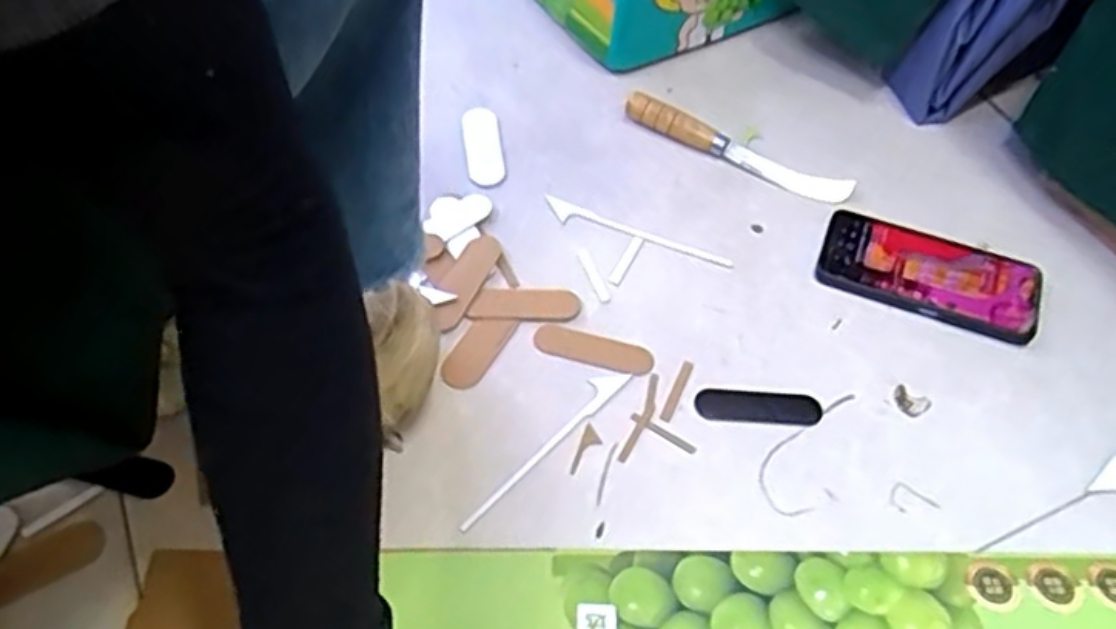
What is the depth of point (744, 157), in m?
0.74
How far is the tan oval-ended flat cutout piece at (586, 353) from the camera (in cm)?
64.0
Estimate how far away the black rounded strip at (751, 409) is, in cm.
61.4
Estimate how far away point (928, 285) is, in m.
0.68
